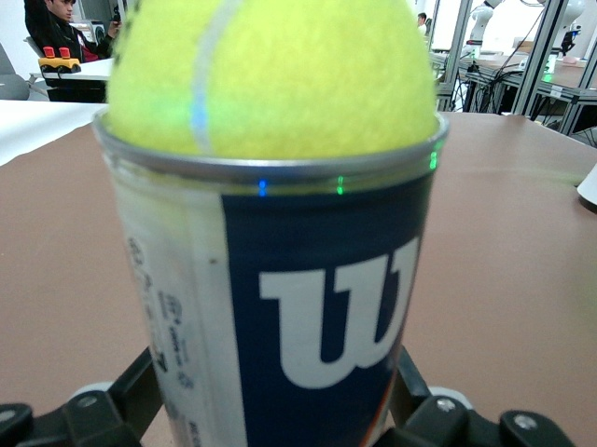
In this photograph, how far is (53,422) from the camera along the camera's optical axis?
0.332 feet

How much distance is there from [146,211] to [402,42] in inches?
2.39

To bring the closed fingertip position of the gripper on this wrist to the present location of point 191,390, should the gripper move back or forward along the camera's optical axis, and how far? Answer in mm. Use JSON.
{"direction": "back", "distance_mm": 76}

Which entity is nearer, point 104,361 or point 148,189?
point 148,189

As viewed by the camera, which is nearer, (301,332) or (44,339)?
(301,332)

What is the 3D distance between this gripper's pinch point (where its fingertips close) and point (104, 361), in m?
0.18

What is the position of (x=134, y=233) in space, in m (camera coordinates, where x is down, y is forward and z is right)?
(0.001, 0.079, -0.037)

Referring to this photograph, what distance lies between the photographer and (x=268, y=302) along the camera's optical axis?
0.243 ft

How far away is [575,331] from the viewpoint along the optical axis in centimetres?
31.6

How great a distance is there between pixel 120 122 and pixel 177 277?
3.3cm

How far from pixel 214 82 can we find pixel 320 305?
4.8cm

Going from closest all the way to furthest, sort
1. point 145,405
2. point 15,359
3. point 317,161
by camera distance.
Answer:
point 317,161
point 145,405
point 15,359

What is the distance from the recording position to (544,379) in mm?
271

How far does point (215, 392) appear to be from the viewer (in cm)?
8.5

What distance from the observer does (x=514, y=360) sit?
11.22 inches

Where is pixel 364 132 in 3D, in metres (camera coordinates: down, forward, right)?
(-0.018, 0.070, 0.012)

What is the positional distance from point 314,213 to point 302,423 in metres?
0.05

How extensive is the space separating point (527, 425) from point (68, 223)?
0.50 m

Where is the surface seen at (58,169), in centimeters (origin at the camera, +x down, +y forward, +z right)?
(-9.8, 59.8, -40.6)

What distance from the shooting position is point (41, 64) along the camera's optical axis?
156.8 cm

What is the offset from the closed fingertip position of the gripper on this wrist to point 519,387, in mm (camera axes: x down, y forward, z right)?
(56, 99, 171)

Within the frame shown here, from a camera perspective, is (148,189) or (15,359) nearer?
(148,189)

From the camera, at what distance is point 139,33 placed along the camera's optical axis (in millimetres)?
68

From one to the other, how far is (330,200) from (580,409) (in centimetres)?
29.4

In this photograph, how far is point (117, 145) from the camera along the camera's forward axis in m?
0.07

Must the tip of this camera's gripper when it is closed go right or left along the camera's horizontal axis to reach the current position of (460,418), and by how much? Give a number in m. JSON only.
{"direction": "right", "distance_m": 0.054}

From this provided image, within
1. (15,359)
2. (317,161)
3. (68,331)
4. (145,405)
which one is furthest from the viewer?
(68,331)
